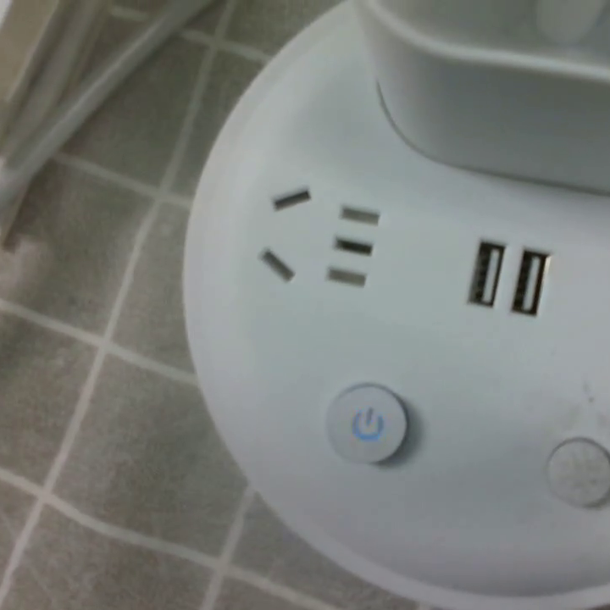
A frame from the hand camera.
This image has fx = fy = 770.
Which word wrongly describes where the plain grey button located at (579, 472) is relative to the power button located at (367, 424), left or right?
left
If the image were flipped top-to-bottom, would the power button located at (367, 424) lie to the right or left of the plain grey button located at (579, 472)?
left
